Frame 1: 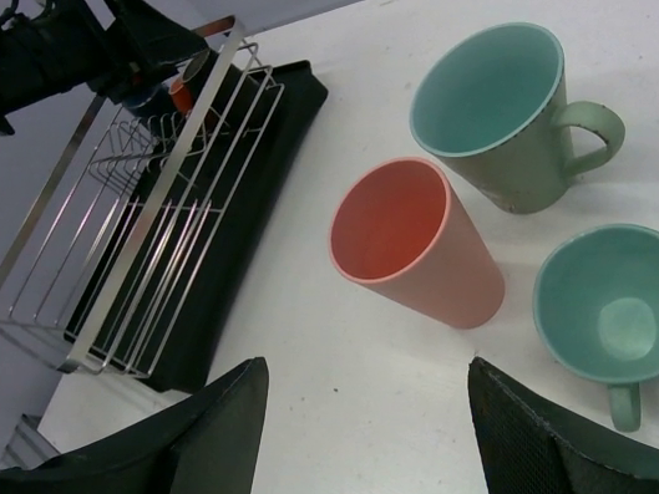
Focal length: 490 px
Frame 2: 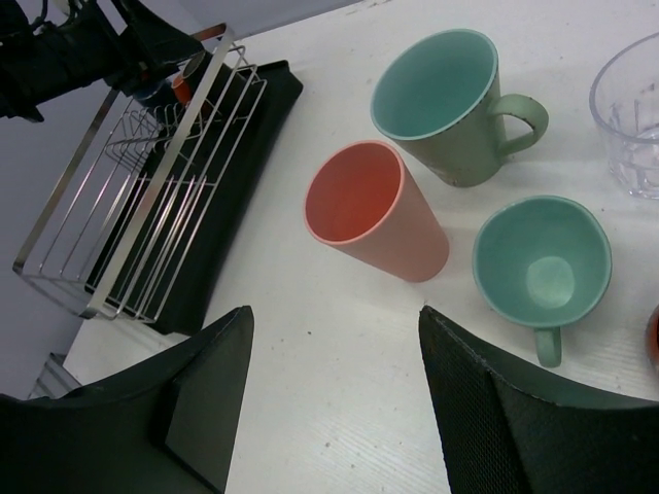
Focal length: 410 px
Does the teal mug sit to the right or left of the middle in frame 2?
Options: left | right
right
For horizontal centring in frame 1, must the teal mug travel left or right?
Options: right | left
left
